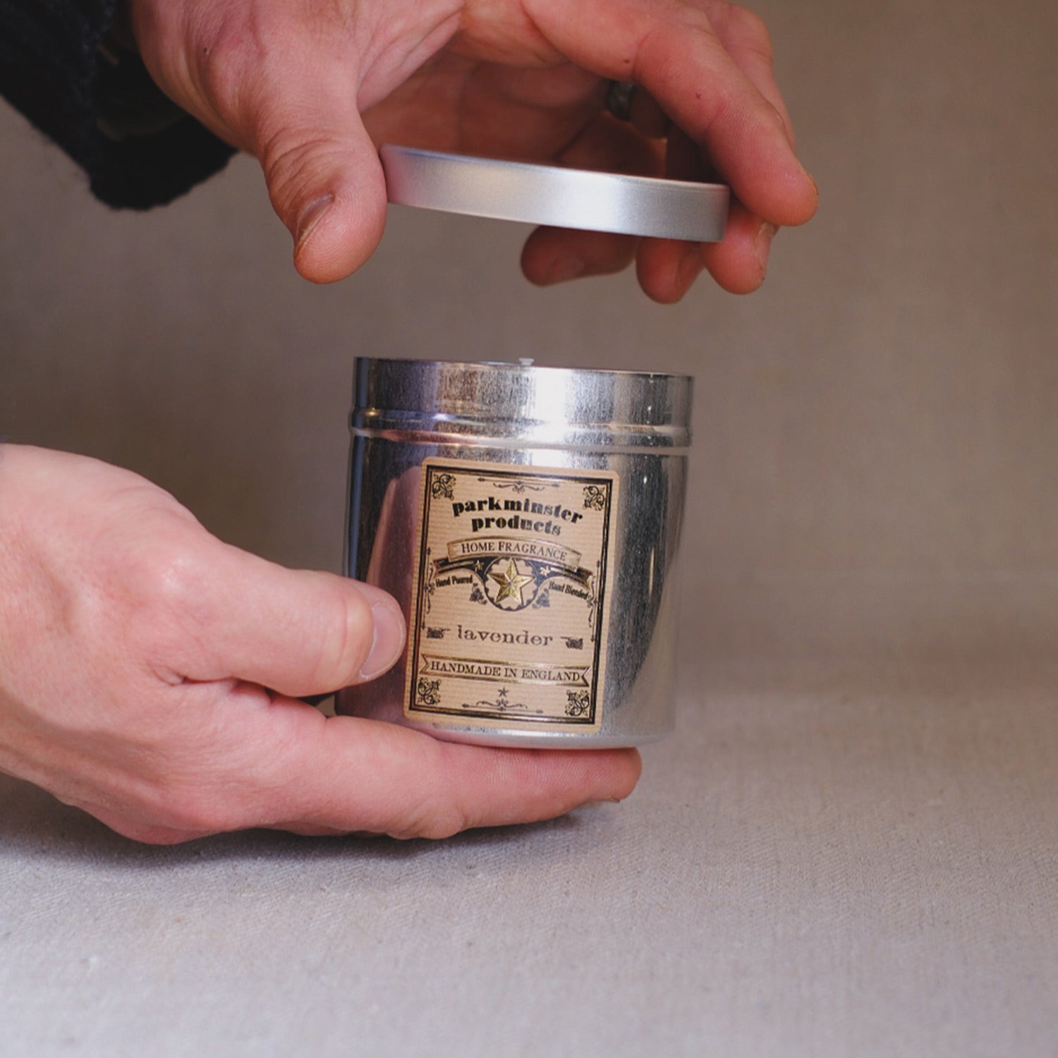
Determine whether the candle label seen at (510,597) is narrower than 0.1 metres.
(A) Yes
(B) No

A

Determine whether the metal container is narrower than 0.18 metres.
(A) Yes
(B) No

A

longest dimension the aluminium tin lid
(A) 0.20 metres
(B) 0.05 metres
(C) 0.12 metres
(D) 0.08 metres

D

